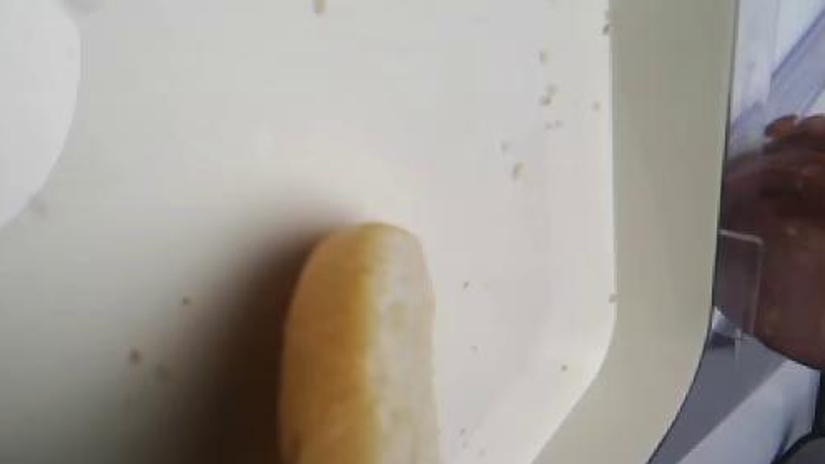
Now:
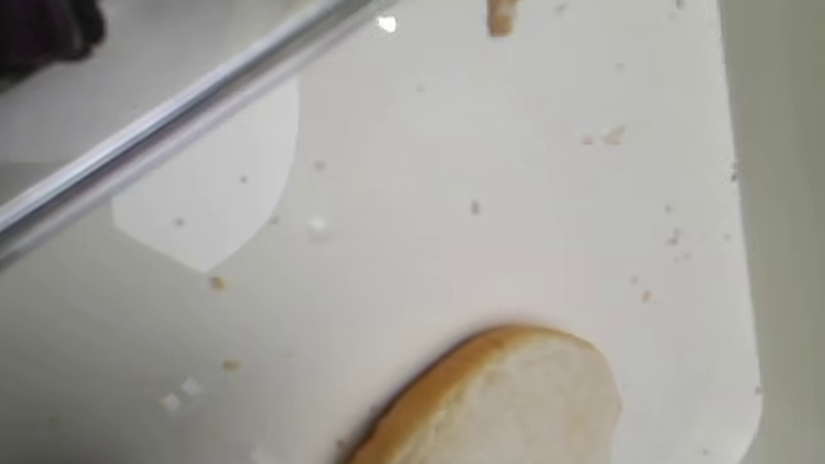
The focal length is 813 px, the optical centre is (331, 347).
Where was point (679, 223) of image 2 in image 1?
[552, 80]
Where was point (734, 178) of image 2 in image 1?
[606, 31]
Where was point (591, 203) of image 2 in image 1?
[462, 31]
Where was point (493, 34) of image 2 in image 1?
out of view
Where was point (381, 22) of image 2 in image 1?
out of view
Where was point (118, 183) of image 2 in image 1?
out of view
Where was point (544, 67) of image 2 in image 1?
out of view
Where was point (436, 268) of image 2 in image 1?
[271, 91]
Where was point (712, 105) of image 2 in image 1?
out of view
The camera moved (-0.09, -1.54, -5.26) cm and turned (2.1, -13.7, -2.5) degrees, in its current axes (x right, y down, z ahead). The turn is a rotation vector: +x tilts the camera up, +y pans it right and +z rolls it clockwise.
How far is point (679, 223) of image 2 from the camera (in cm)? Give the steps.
In image 1: (552, 80)
Lens distortion: small
Without the rotation = (552, 80) rotated by (-2.1, 13.7, 2.5) degrees = (788, 102)
Disparity in y = 102 - 223 = -121 px
Pixels from centre = 102 - 347 = -245 px
Depth = (focal length * move down - pixels from centre * move ahead) / disparity = (813 * (-1.54) - (-245) * (-5.26)) / (-121) = (-1252.02 - 1288.7) / (-121) = -2540.72 / (-121) = 21.0 cm
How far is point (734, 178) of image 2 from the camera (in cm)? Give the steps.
In image 1: (606, 31)
Lens distortion: small
Without the rotation = (606, 31) rotated by (-2.1, 13.7, 2.5) degrees = (856, 47)
Disparity in y = 47 - 178 = -131 px
Pixels from centre = 47 - 347 = -300 px
Depth = (focal length * move down - pixels from centre * move ahead) / disparity = (813 * (-1.54) - (-300) * (-5.26)) / (-131) = (-1252.02 - 1578) / (-131) = -2830.02 / (-131) = 21.6 cm
